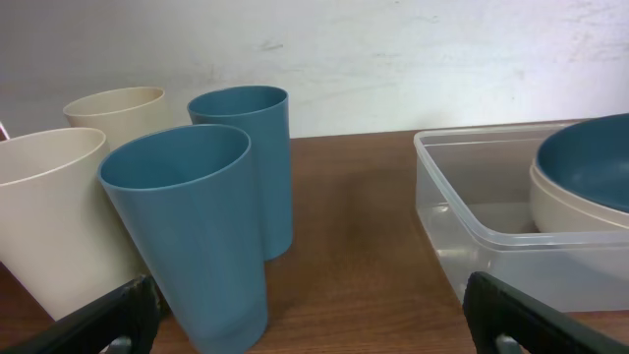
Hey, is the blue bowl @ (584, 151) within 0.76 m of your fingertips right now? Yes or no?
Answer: Yes.
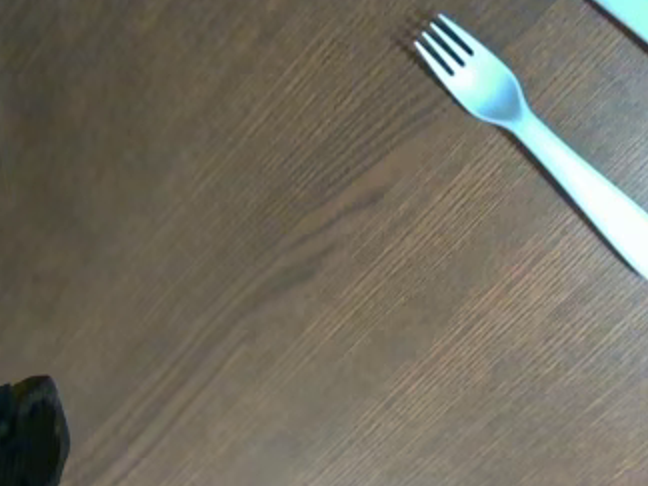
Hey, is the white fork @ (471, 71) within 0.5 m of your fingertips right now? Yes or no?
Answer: Yes.
